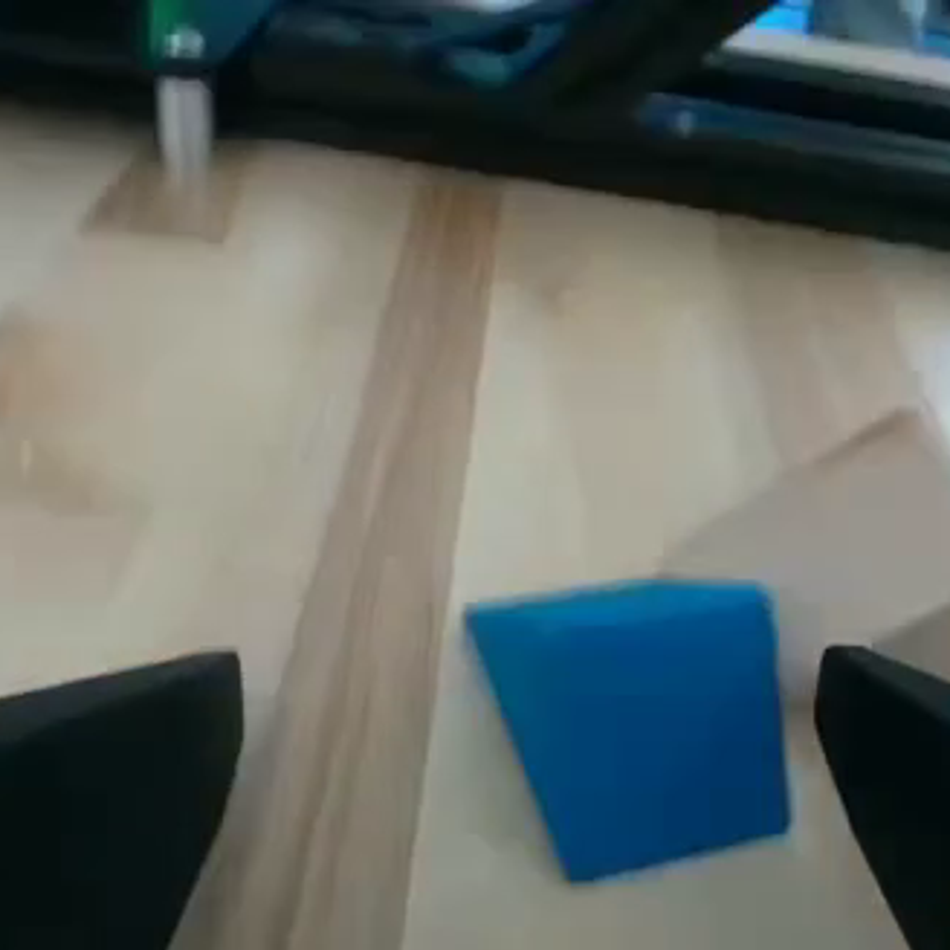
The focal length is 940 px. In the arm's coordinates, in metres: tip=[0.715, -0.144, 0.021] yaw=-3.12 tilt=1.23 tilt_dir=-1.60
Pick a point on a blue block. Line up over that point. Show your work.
Blue block: pixel (632, 719)
Where the gripper would land: (527, 695)
Gap right in the picture ≈ 0.011 m
Gap up in the picture ≈ -0.005 m
Picture right, in the arm's axes = (cos(yaw), sin(yaw)) = (cos(-3.12), sin(-3.12)) = (-1.000, -0.022)
Picture up, in the arm's axes = (-sin(yaw), cos(yaw)) = (0.022, -1.000)
Move = gap right · picture right + gap up · picture up = 0.011 · (-1.000, -0.022) + (-0.005) · (0.022, -1.000) = (-0.011, 0.005) m
Goal = tip + move = (0.715, -0.144) + (-0.011, 0.005) = (0.704, -0.139) m
Length of the move = √((-0.011)² + 0.005²) = 0.012 m
Lined up before moving (within 0.02 m)? 0.012 < 0.02, so yes
